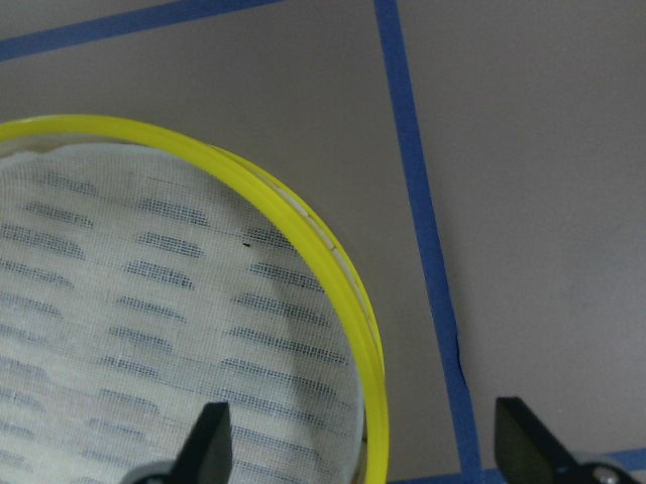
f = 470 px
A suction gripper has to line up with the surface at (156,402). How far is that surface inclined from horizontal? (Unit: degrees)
Approximately 3°.

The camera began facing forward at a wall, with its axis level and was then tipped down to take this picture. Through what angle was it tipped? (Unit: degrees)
Approximately 84°.

